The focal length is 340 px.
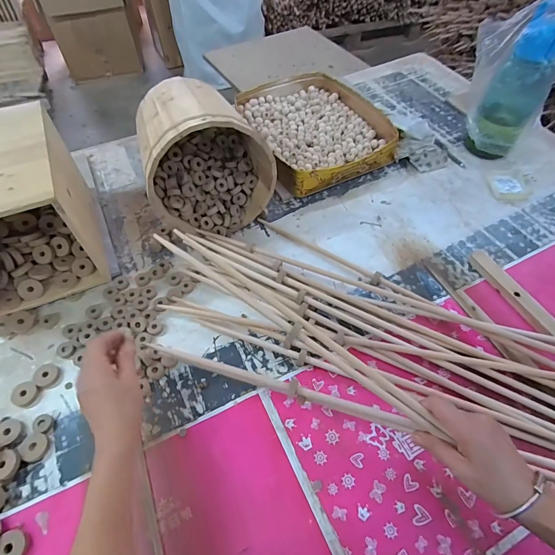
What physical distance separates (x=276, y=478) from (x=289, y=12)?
2501mm

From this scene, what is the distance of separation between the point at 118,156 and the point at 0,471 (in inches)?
26.42

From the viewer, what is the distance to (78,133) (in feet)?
5.971

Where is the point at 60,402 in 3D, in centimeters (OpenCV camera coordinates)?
(-32.0, 18.4, 50.7)

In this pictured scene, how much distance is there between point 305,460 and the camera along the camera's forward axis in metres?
0.463

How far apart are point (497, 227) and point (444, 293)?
8.19 inches

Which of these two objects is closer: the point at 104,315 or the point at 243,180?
the point at 104,315

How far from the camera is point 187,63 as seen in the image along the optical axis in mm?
2001

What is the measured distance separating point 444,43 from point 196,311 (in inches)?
60.15

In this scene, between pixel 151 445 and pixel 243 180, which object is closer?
pixel 151 445

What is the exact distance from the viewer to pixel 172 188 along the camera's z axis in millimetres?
635

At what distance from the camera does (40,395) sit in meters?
0.511

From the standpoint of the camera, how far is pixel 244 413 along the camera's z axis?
0.499m

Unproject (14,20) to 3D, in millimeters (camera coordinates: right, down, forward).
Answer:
(-1395, -1361, 1825)

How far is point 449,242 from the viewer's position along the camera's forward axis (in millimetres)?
667

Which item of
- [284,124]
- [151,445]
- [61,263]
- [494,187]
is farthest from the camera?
[284,124]

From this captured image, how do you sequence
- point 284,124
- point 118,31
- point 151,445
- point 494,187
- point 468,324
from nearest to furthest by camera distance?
point 151,445 < point 468,324 < point 494,187 < point 284,124 < point 118,31

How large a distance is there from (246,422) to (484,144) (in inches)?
29.88

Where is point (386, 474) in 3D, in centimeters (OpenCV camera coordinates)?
(14.2, 25.7, 44.9)

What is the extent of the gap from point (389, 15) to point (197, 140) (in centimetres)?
236.5

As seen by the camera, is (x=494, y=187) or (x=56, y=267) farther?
(x=494, y=187)

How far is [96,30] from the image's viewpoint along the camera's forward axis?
6.374 ft

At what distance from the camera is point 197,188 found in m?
0.655
